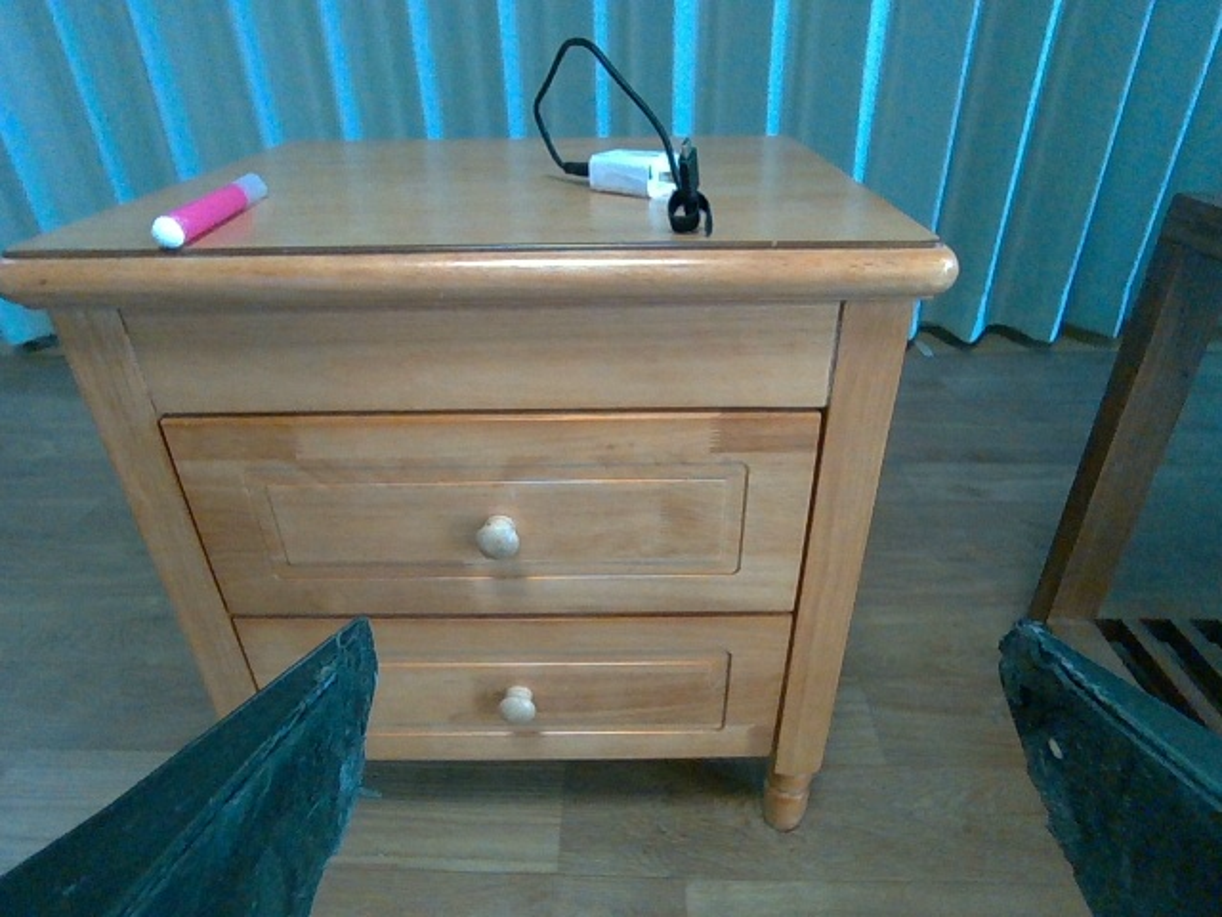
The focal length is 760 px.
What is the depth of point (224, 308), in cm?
38.1
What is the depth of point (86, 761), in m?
0.705
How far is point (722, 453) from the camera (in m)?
0.430
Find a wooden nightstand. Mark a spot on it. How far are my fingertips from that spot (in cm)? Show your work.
Where the fingertips would meet: pixel (672, 639), depth: about 10.0 cm
Wooden nightstand: pixel (839, 497), depth: about 45.1 cm
Forward = object depth - fingertip depth = 45.1 - 10.0 = 35.1 cm
Right of the fingertips: about 12.7 cm
Down from the fingertips: about -0.5 cm
Straight-line distance = sqrt(forward^2 + right^2 + down^2) = sqrt(35.1^2 + 12.7^2 + (-0.5)^2) = 37.3 cm
